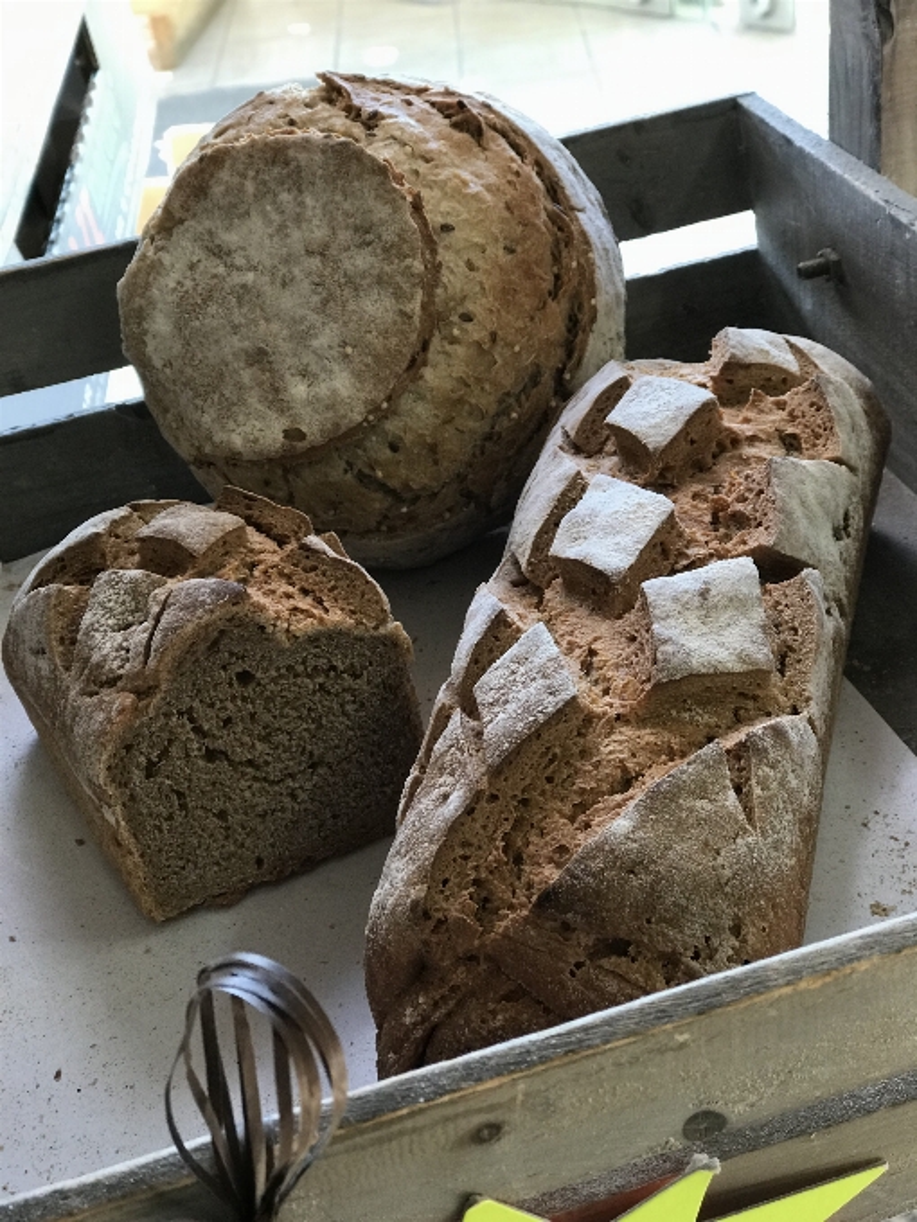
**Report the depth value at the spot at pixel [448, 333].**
About 0.787 m.

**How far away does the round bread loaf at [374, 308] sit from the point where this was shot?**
About 0.782 m.

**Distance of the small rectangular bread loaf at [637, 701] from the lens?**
About 0.650 m.

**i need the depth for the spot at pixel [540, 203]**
About 0.807 m.

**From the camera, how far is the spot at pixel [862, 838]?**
About 0.718 m.

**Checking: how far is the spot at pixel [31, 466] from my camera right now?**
About 0.933 m.

